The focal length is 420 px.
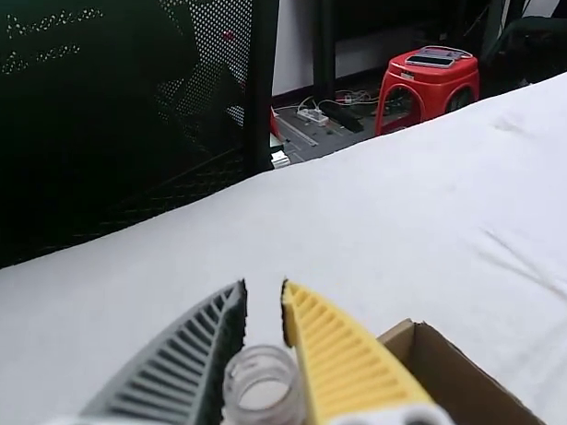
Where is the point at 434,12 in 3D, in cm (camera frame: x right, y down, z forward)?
(69.7, -92.2, 194.0)

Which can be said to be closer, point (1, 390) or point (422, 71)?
point (1, 390)

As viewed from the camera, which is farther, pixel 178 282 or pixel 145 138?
pixel 145 138

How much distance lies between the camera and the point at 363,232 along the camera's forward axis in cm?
29.0

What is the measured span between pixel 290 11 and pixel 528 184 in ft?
5.647

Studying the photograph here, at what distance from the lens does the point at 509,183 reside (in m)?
0.322

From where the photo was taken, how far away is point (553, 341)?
0.716 feet

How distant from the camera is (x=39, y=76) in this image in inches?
14.41

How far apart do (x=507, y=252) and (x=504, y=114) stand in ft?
0.631

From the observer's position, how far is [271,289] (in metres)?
0.257

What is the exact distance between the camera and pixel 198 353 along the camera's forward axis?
3.68 inches

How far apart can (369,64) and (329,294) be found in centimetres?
198.5

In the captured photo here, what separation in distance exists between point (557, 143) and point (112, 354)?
0.380 meters

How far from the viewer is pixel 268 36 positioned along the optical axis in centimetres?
42.6

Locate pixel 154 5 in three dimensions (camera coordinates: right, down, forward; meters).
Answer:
(-0.113, -0.182, 0.367)

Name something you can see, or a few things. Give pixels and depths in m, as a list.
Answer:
- red stool (427, 79): 1.268 m

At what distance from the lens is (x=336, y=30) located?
1.831 m

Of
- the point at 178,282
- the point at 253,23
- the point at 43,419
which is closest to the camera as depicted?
the point at 43,419
